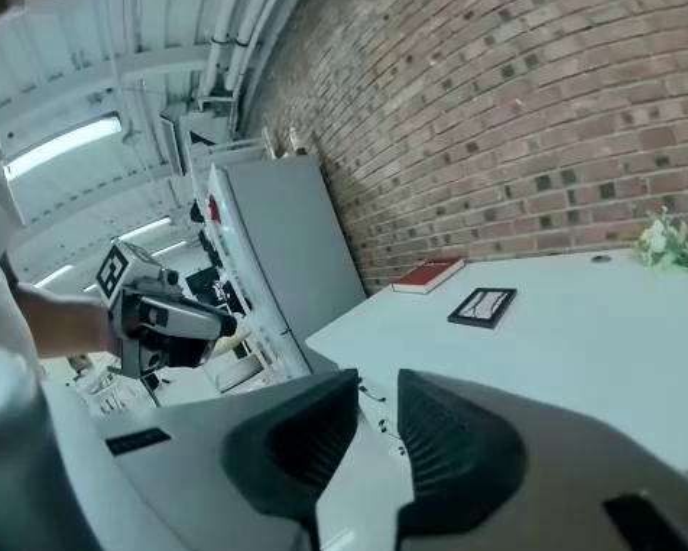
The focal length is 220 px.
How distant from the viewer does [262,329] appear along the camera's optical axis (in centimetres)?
144.0

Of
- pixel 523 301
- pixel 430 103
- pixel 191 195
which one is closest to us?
pixel 523 301

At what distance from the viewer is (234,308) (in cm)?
151.6

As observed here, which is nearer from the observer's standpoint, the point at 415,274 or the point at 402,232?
the point at 415,274

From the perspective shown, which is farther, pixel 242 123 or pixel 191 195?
pixel 191 195

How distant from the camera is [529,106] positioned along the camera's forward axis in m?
0.381

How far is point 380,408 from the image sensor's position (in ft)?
2.002

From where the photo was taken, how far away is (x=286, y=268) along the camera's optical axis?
1069 mm

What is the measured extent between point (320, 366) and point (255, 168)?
1.055 m

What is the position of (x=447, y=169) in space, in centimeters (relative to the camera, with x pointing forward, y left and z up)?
(68.3, -36.5, 38.3)

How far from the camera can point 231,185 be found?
932mm

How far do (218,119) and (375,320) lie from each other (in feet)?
8.260

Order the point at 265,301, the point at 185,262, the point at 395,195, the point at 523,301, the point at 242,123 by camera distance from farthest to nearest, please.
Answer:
1. the point at 185,262
2. the point at 242,123
3. the point at 265,301
4. the point at 395,195
5. the point at 523,301

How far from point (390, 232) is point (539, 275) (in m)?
0.694

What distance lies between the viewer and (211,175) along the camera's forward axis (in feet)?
3.143

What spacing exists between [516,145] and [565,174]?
0.170 meters

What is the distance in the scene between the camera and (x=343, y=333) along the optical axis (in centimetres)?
65.2

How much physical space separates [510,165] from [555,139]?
157 millimetres

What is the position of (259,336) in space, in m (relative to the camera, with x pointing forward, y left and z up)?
(1.466, 0.581, -0.413)

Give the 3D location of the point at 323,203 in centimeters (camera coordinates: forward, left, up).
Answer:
(119.3, 12.2, 40.1)

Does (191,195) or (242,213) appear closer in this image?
(242,213)

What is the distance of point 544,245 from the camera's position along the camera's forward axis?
20.20 inches

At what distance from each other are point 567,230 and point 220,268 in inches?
99.25
